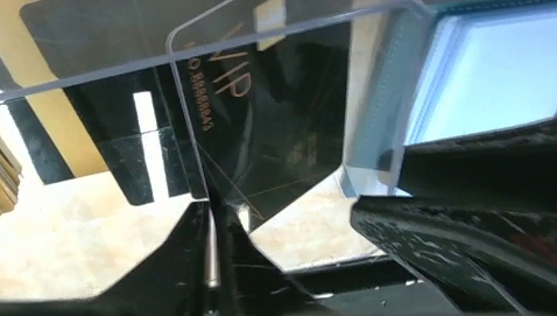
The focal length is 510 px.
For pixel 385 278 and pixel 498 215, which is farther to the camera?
pixel 385 278

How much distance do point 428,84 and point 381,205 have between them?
7.7cm

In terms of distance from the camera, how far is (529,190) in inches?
4.78

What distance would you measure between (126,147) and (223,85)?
0.042 meters

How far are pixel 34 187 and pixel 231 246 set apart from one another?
130 millimetres

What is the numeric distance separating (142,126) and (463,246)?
8.9cm

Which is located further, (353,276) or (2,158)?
(353,276)

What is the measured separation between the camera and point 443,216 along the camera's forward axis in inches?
4.57

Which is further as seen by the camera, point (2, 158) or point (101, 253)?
point (101, 253)

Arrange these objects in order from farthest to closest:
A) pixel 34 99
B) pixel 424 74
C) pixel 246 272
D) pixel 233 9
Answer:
pixel 424 74, pixel 34 99, pixel 233 9, pixel 246 272

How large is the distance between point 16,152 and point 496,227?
157mm

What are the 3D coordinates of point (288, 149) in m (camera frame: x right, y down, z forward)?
(0.002, -0.002, 0.153)

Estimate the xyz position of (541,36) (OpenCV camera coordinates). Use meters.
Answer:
(0.089, -0.042, 0.184)

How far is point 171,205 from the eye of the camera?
22.7 centimetres

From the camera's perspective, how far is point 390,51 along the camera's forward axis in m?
0.186

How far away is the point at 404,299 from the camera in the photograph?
357 millimetres

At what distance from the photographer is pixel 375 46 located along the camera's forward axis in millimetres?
186

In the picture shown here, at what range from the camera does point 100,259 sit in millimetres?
247

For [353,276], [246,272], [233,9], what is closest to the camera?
[246,272]

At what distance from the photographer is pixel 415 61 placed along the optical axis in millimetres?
188

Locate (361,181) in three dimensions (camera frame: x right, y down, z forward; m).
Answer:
(0.037, 0.011, 0.238)

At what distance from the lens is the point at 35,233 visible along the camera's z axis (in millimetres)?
220

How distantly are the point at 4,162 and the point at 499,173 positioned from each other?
0.522 feet
